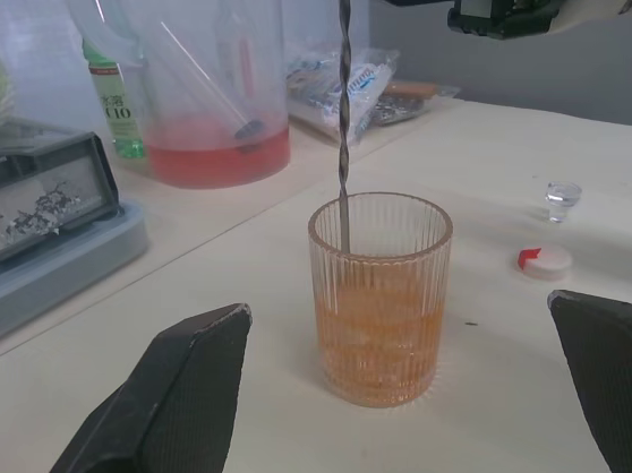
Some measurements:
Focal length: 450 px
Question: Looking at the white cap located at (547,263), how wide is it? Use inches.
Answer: I'd put it at 1.6 in.

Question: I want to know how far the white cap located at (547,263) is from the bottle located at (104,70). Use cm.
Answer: approx 49.1 cm

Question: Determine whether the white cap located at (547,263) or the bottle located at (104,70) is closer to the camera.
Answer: Going with the white cap.

